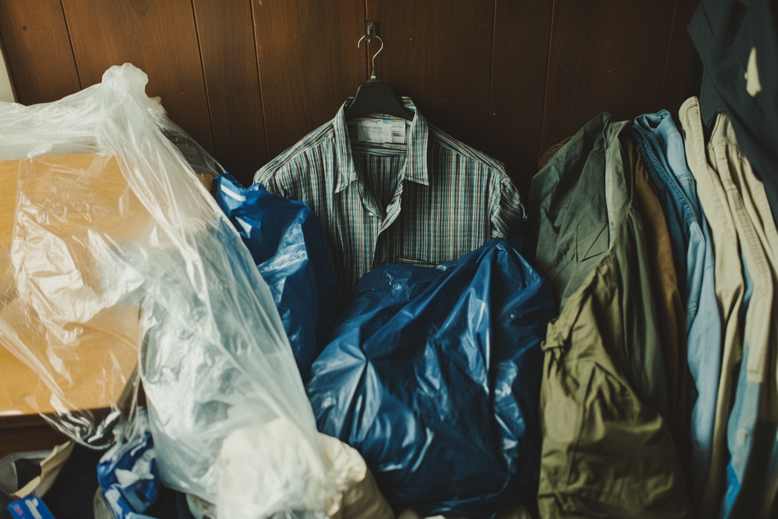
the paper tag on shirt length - 9.2 centimeters
